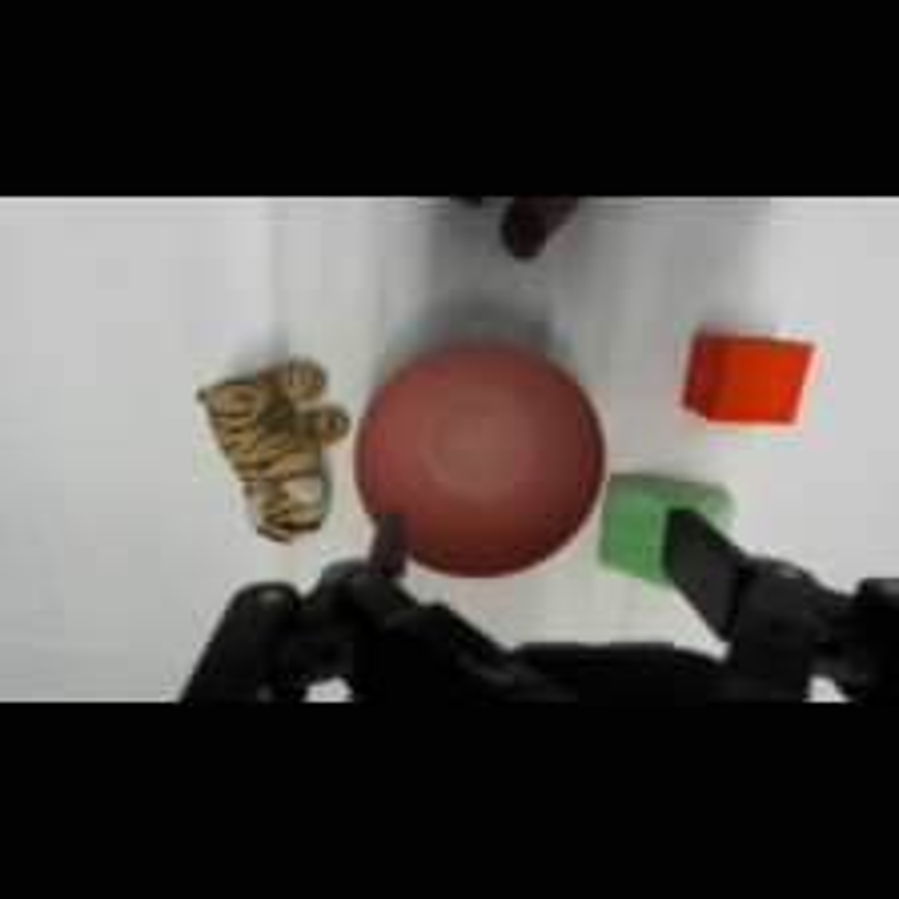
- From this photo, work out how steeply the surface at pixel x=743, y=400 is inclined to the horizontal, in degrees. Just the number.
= 1
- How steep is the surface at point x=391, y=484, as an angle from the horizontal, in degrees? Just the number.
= 57
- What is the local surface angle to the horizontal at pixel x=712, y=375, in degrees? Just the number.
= 87
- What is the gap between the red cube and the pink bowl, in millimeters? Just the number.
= 74
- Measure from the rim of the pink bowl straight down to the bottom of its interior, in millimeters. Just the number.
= 54
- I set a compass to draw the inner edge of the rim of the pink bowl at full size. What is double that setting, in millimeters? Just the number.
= 165
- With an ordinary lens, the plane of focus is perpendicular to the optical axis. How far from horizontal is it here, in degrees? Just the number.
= 17
